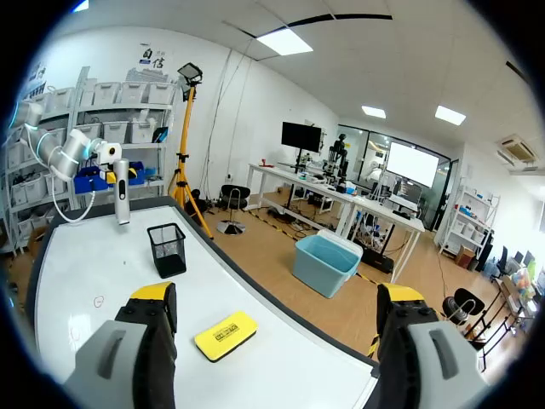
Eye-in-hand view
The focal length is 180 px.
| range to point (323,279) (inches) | 53.4 |
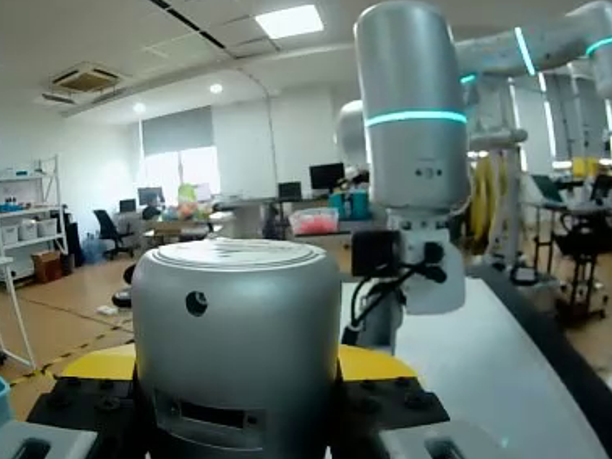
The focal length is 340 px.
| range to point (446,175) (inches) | 10.5 |
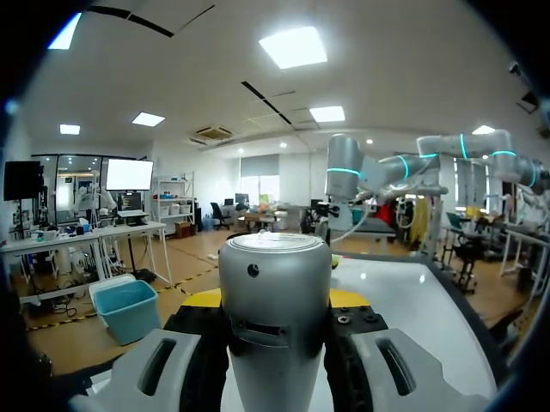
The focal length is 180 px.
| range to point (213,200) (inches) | 226.5 |
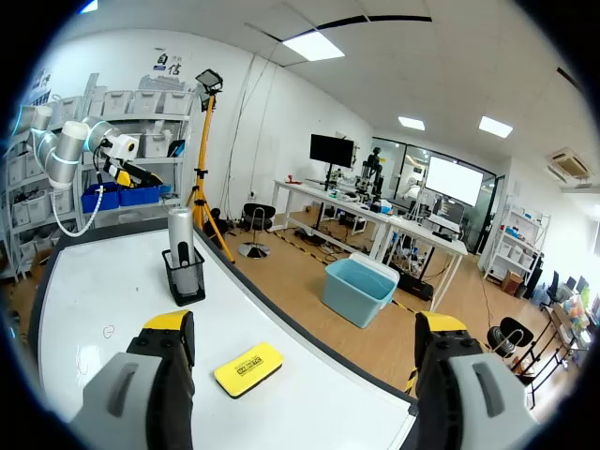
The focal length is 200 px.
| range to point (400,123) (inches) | 157.6 |
